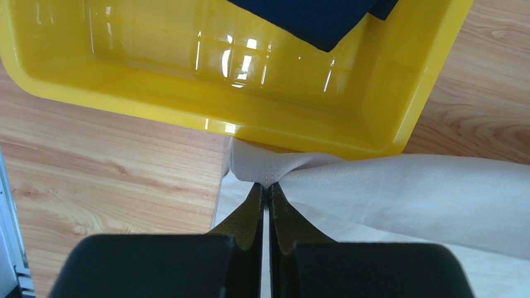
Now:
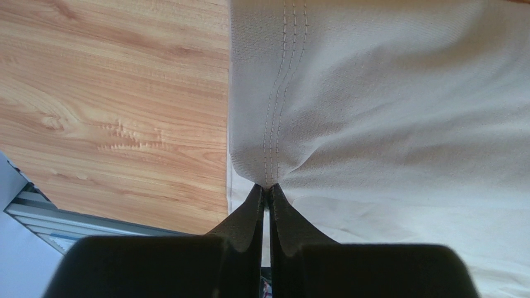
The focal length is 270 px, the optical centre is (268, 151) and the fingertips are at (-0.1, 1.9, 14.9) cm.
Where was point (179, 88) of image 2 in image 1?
[172, 208]
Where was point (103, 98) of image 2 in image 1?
[124, 213]
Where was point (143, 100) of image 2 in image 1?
[149, 214]
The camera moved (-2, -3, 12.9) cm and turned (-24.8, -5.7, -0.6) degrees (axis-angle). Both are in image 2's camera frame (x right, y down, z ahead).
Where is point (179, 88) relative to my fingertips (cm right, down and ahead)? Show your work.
Match in image 1: (172, 208)
Lens distortion: small
Without the rotation = (172, 208) rotated by (24.8, 5.7, 0.6) degrees = (201, 88)
Shift in x = 201 - 179 = 22 px
Pixels from centre = 201 - 268 = -67 px
Depth = (focal length * move right - pixels from centre * move ahead) / shift = (270 * (-2) - (-67) * 12.9) / 22 = (-540 - (-864.3)) / 22 = 324.3 / 22 = 14.7 cm
Right of the camera = (x - centre x) * depth / focal length = (179 - 268) * 14.7 / 270 = -4.8 cm
Down from the camera = (y - centre y) * depth / focal length = (88 - 151) * 14.7 / 270 = -3.4 cm
From the fingertips = (right, down, depth) - fingertips = (-4.8, -3.4, 14.7) - (-0.1, 1.9, 14.9) = (-4.7, -5.3, -0.2) cm
Is that point where the fingertips would close? no
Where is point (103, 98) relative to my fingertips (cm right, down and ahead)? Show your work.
Match in image 1: (124, 213)
Lens distortion: small
Without the rotation = (124, 213) rotated by (24.8, 5.7, 0.6) degrees = (157, 93)
Shift in x = 157 - 103 = 54 px
Pixels from centre = 157 - 268 = -111 px
Depth = (focal length * move right - pixels from centre * move ahead) / shift = (270 * (-2) - (-111) * 12.9) / 54 = (-540 - (-1431.9)) / 54 = 891.9 / 54 = 16.5 cm
Right of the camera = (x - centre x) * depth / focal length = (103 - 268) * 16.5 / 270 = -10.1 cm
Down from the camera = (y - centre y) * depth / focal length = (98 - 151) * 16.5 / 270 = -3.2 cm
From the fingertips = (right, down, depth) - fingertips = (-10.1, -3.2, 16.5) - (-0.1, 1.9, 14.9) = (-10.0, -5.1, 1.6) cm
Is that point where the fingertips would close? no
